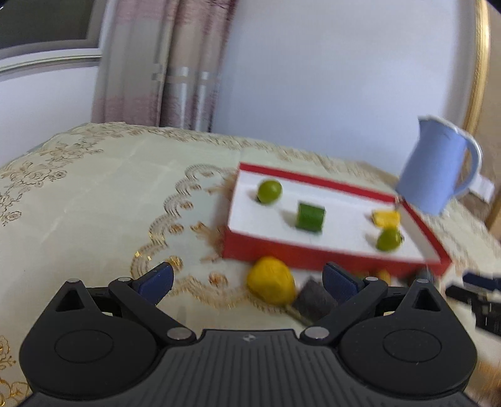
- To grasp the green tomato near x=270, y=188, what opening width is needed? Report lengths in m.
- 0.033 metres
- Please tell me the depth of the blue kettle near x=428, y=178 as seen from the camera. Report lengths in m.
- 0.438 metres
